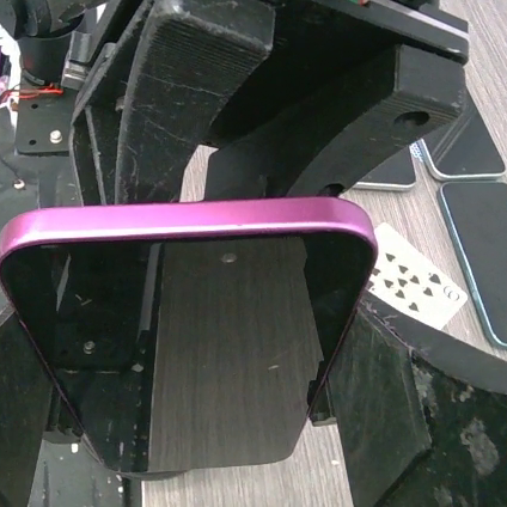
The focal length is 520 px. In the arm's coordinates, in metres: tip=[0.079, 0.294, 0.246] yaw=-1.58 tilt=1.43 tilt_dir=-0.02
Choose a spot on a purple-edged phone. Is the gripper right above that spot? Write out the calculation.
Purple-edged phone: at (183, 300)
Going straight down, the gripper lands at: (175, 426)
Error right in the picture ≈ -0.003 m
Error up in the picture ≈ -0.023 m (as if seen from straight overhead; perspective puts the point's pixel above the landing spot)
Picture right, in the arm's axes = (cos(yaw), sin(yaw)) = (cos(-1.58), sin(-1.58)) = (-0.009, -1.000)
Picture up, in the arm's axes = (-sin(yaw), cos(yaw)) = (1.000, -0.009)
Move = error right * picture right + error up * picture up = -0.003 * (-0.009, -1.000) + (-0.023) * (1.000, -0.009) = (-0.023, 0.003) m
Goal = tip + move = (0.079, 0.294) + (-0.023, 0.003) = (0.056, 0.297) m
Length of the move = sqrt((-0.023)^2 + 0.003^2) = 0.023 m
Lined up (within 0.02 m)? 0.023 >= 0.02, so no
